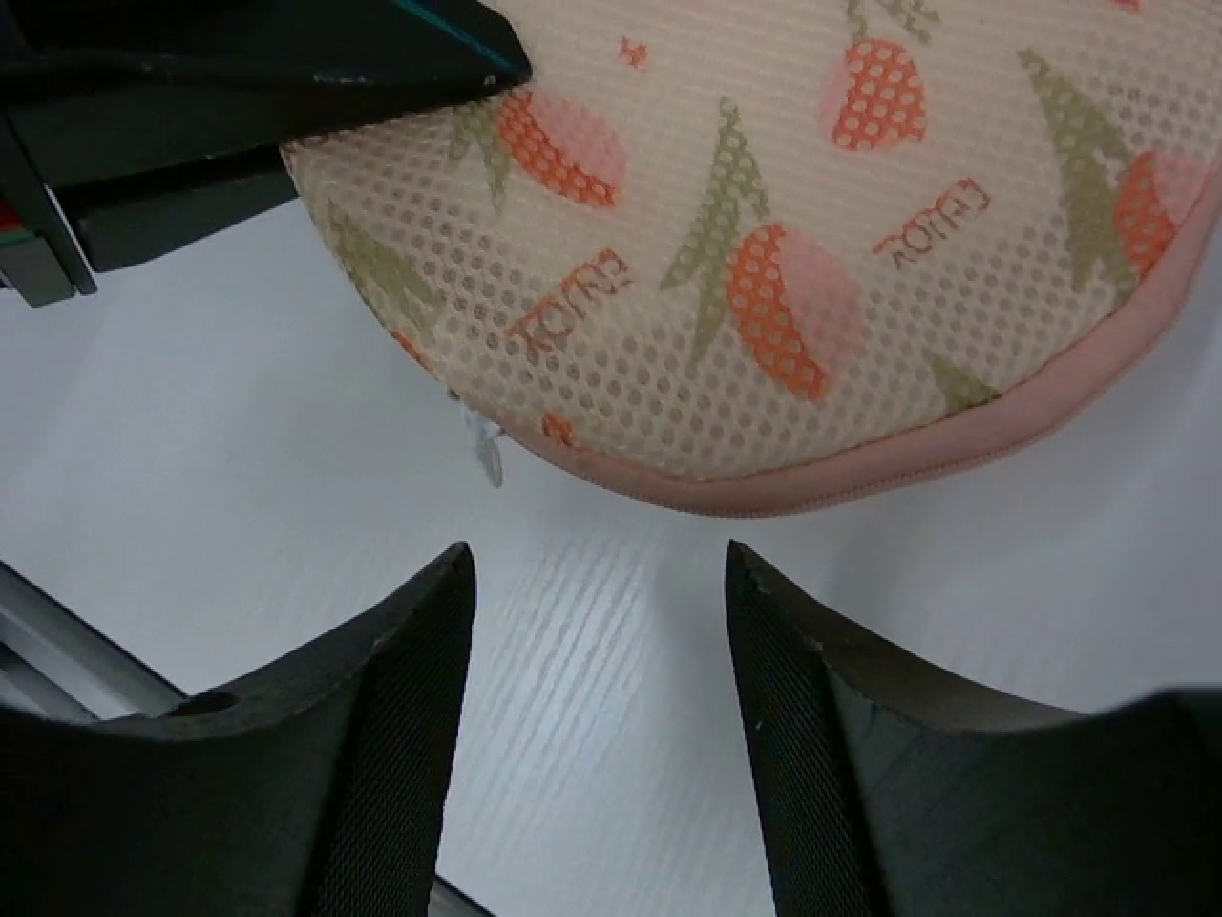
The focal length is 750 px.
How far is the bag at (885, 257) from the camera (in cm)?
12.6
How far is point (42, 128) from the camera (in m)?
0.093
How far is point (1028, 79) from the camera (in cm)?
12.2
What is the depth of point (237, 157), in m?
0.122
